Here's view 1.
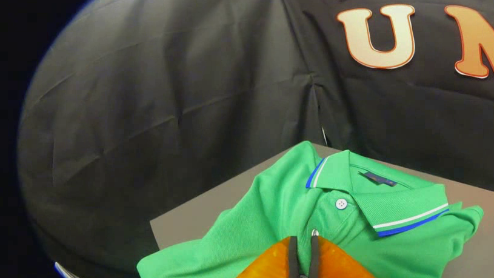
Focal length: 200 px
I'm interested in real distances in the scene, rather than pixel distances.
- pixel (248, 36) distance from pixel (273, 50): 15 centimetres.
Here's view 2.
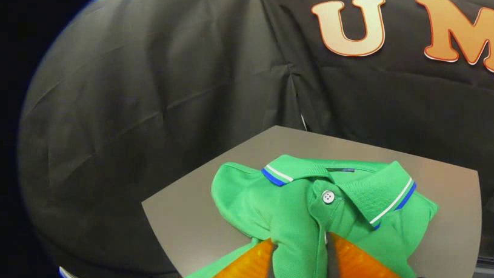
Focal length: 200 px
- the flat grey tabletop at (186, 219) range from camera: 26 centimetres.
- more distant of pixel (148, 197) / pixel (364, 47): Pixel (148, 197).
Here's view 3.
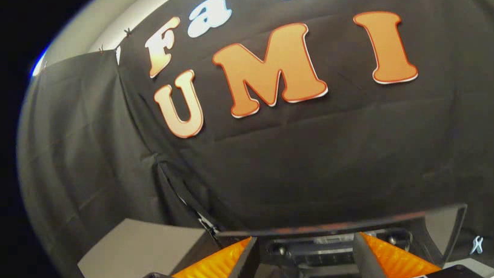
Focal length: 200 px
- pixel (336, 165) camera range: 66 centimetres.
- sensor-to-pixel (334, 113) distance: 61 centimetres.
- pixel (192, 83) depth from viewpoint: 88 centimetres.
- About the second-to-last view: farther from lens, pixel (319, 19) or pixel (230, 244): Pixel (319, 19).
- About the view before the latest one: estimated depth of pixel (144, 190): 77 centimetres.
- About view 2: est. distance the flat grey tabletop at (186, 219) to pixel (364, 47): 88 centimetres.
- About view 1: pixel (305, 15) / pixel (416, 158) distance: 104 centimetres.
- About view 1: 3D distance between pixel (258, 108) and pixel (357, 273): 87 centimetres.
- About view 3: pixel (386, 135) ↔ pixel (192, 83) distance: 84 centimetres.
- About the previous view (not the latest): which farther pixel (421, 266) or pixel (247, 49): Pixel (247, 49).
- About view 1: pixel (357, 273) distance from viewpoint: 6 centimetres.
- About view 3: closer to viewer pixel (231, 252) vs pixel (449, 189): Pixel (231, 252).
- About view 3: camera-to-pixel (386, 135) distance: 54 centimetres.
